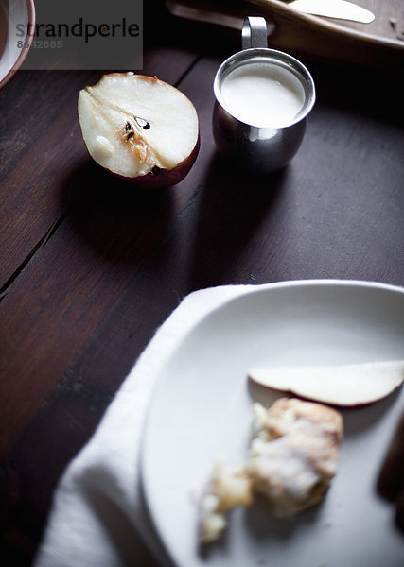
**Question:** Let's figure out how wide the halved pear @ [139, 128] is. [inches]
**Answer:** 3in.

**Question:** Give your best guess for how wide the pastry slice @ [294, 454] is. [inches]
**Answer:** 2in.

**Question:** Width across the cream in pitcher @ [261, 103], please. [inches]
**Answer:** 2in.

**Question:** Can u tell how long the cream in pitcher @ [261, 103] is
[inches]
**Answer:** 4in.

**Question:** Can you see whether the halved pear @ [139, 128] or the pastry slice @ [294, 454] is farther from the camera?
**Answer:** The halved pear.

**Question:** Estimate the real-world distance between the halved pear @ [139, 128] and the pastry slice @ [294, 454]. [inches]
**Answer:** 8in.

